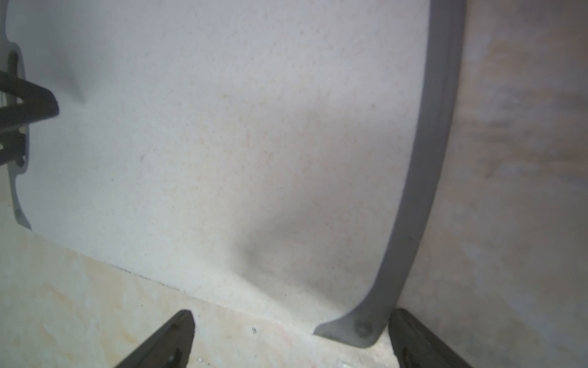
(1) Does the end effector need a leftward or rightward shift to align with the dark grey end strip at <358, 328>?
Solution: Right, as far as I can tell.
